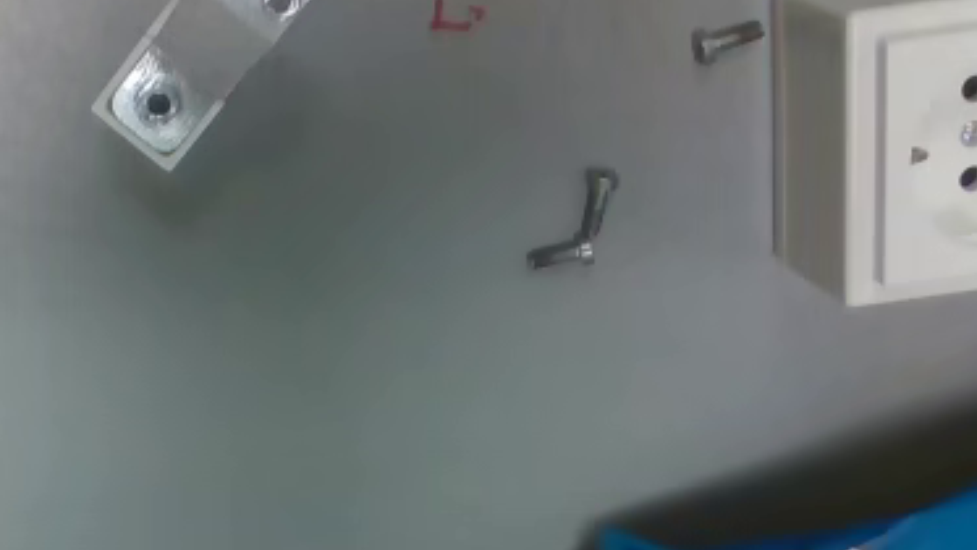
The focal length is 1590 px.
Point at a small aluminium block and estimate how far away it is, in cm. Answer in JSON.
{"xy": [200, 43], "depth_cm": 31.0}
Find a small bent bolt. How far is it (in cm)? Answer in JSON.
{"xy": [595, 208], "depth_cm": 34.0}
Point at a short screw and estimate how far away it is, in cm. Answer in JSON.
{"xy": [726, 43], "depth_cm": 32.6}
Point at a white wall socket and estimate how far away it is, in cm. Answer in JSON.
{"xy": [941, 127], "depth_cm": 30.3}
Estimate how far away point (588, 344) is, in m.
0.352
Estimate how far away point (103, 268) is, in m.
0.342
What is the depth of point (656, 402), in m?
0.358
